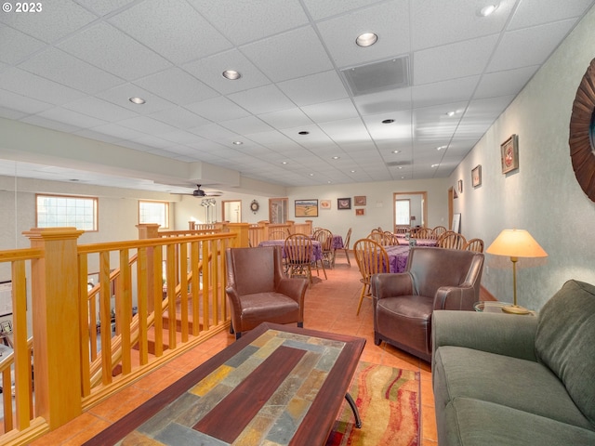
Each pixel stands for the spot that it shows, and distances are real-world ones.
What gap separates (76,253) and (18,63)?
1835 mm

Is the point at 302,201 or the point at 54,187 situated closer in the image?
the point at 54,187

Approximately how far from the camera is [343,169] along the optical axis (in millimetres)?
7156

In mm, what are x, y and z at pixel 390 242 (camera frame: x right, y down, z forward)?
(1738, 355, 5270)

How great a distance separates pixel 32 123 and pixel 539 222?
5.70m

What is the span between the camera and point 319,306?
3736 millimetres

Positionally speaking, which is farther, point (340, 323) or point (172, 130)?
point (172, 130)

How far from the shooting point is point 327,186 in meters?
10.1

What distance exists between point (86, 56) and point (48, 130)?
241 cm

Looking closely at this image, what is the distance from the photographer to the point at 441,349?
156 centimetres

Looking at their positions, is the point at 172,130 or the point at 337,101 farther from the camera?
the point at 172,130

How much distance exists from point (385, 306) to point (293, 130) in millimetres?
2725

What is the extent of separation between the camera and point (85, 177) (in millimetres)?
6891

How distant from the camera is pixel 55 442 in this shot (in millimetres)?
1466

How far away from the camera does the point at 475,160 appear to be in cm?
492

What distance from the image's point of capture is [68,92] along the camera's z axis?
2770 millimetres

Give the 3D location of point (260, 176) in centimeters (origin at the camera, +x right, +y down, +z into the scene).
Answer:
(-104, -133, 805)

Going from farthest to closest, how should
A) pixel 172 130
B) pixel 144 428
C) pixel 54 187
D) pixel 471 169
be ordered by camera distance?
1. pixel 54 187
2. pixel 471 169
3. pixel 172 130
4. pixel 144 428

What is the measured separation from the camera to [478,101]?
3.11 m

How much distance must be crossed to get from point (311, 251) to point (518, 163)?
2.92 meters

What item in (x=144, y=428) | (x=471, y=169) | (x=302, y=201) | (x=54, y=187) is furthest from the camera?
(x=302, y=201)

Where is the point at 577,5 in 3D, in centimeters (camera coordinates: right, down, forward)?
(166, -129, 168)

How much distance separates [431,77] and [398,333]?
2.25 meters
